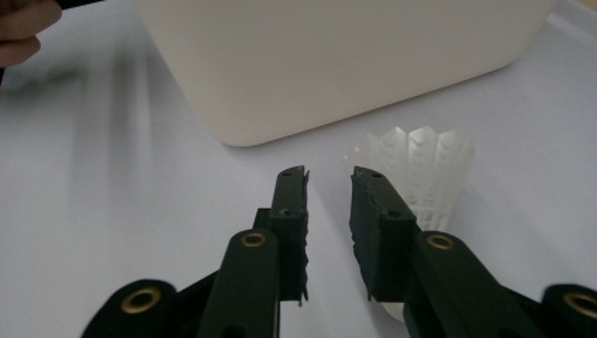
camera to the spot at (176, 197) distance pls Approx. 7.5 inches.
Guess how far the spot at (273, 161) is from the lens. Approx. 7.9 inches.
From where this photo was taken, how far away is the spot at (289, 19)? Approx. 5.2 inches.
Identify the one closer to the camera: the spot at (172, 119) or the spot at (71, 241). The spot at (71, 241).
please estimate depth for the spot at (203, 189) Approx. 7.6 inches.
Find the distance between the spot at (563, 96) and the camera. Approx. 8.1 inches.
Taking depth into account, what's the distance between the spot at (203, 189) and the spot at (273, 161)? Approx. 1.9 inches.
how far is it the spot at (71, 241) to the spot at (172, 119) Approx. 4.1 inches.
